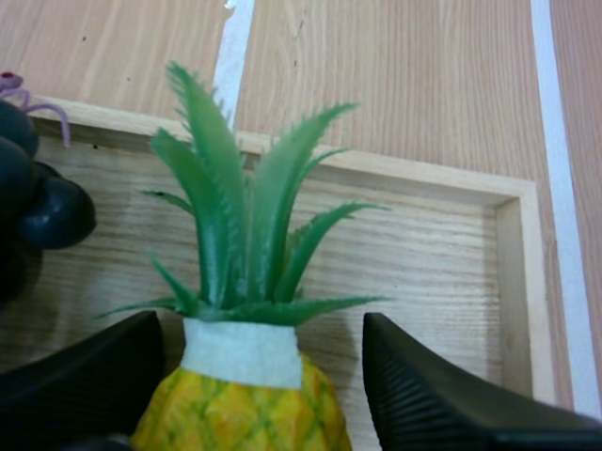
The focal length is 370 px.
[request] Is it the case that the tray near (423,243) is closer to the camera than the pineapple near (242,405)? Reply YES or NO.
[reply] NO
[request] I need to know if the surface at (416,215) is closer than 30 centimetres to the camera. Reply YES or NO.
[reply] YES
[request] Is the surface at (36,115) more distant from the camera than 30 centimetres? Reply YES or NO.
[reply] NO
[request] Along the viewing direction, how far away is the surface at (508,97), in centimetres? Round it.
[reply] 18 centimetres
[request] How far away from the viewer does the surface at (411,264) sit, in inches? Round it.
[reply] 6 inches
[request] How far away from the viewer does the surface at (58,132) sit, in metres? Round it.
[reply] 0.14 metres
